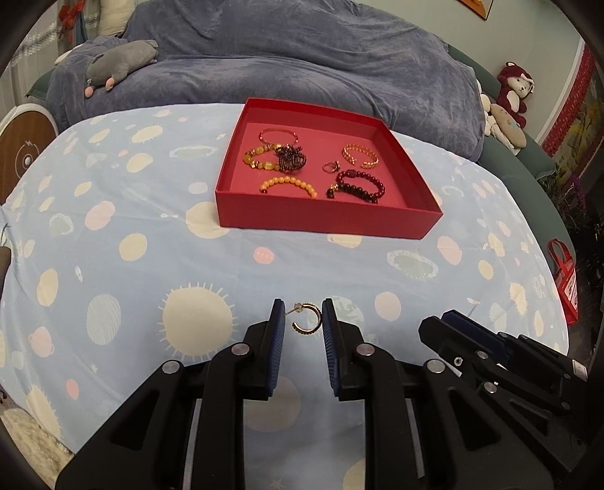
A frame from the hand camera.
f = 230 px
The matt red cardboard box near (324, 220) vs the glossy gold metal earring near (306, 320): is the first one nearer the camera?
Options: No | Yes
No
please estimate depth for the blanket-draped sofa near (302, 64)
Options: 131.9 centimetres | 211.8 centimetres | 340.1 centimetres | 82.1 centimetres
82.1 centimetres
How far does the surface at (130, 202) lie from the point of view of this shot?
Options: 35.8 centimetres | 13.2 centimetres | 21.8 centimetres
21.8 centimetres
